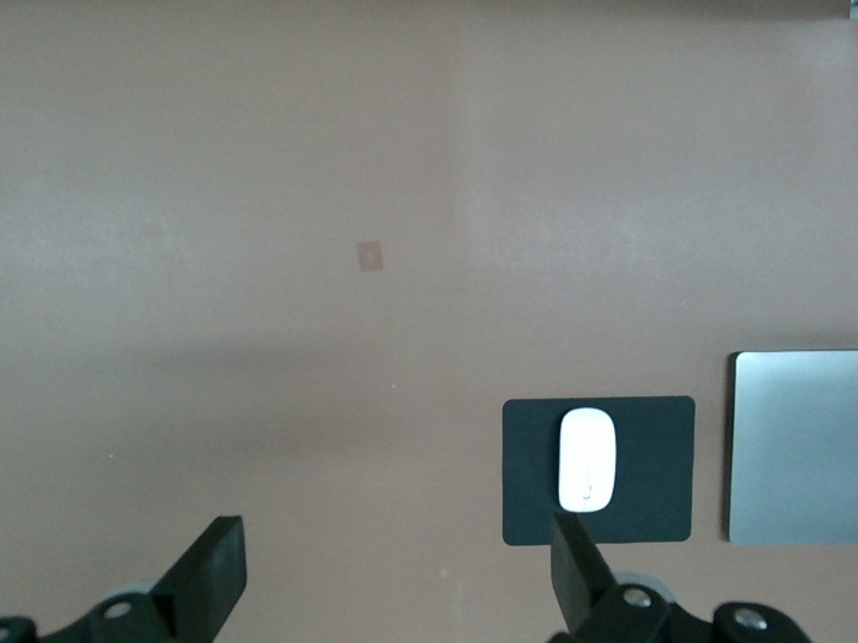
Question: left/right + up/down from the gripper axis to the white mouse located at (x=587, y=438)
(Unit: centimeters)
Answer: 17.3 cm right, then 8.9 cm down.

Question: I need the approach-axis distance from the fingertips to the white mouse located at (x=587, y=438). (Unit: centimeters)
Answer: 37.8 cm.

